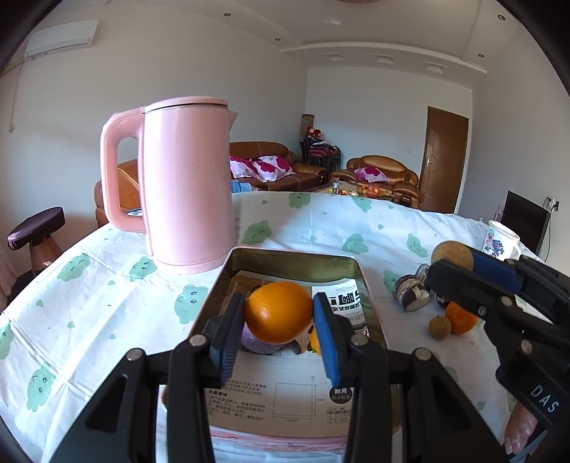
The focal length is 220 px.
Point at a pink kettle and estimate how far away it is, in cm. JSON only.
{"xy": [182, 135], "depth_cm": 21.1}
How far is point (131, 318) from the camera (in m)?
0.191
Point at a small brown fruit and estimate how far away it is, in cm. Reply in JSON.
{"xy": [440, 325], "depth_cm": 18.0}
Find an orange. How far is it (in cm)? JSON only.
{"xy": [280, 307], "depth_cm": 10.5}
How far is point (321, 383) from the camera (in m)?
0.150
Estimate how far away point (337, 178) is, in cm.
334.7
